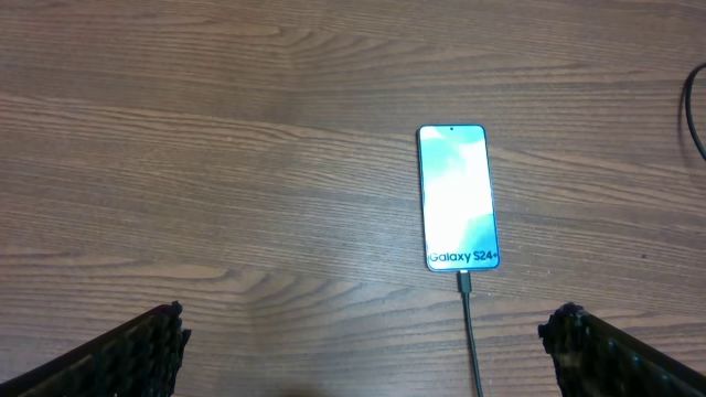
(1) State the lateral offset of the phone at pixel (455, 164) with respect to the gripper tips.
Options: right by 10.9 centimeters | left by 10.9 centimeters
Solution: right by 10.9 centimeters
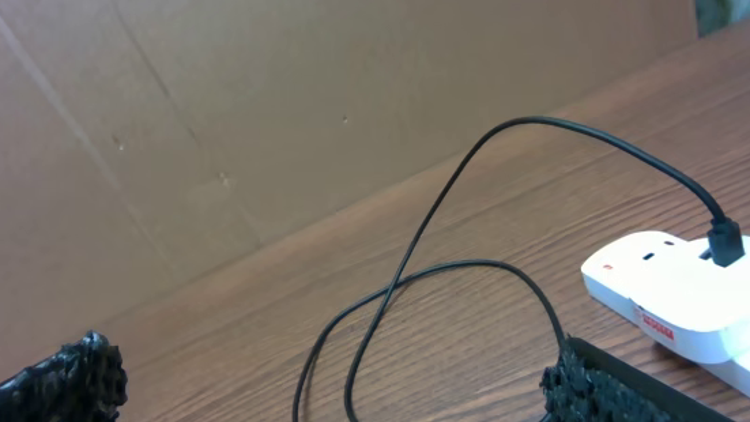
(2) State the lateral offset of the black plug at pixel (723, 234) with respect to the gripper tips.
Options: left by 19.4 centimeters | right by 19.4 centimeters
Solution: right by 19.4 centimeters
